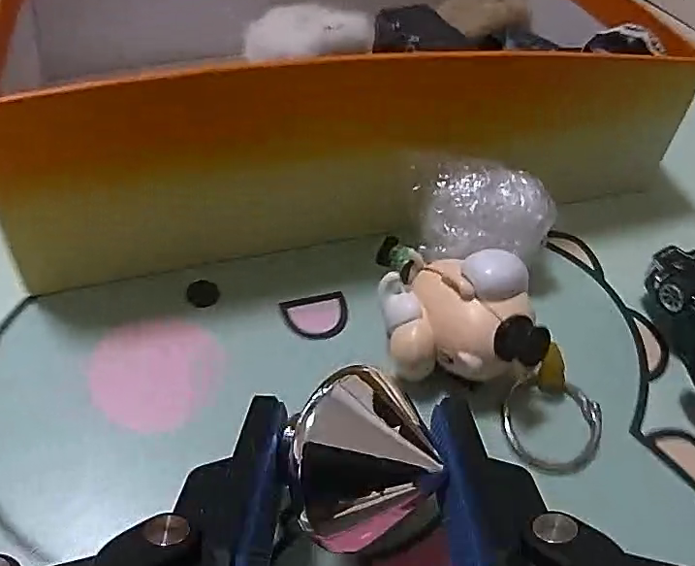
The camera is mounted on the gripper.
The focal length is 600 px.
Q1. Nearer to camera: the surface at x=391, y=148, or the surface at x=573, y=35?
A1. surface at x=391, y=148

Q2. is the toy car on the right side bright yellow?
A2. No, the toy car on the right is black.

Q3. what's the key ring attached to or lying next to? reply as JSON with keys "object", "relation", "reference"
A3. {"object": "key ring", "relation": "next to", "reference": "toy figurine"}

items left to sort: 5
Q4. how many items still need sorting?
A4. 5 items

Q5. What is the depth value of the surface at x=467, y=258 in mm?
A5. 151

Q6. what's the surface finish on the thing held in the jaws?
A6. shiny, mirror-like metallic

Q7. I want to know how far the silver cone at x=360, y=465 is from the camera. (Unit: mm)
A7. 101

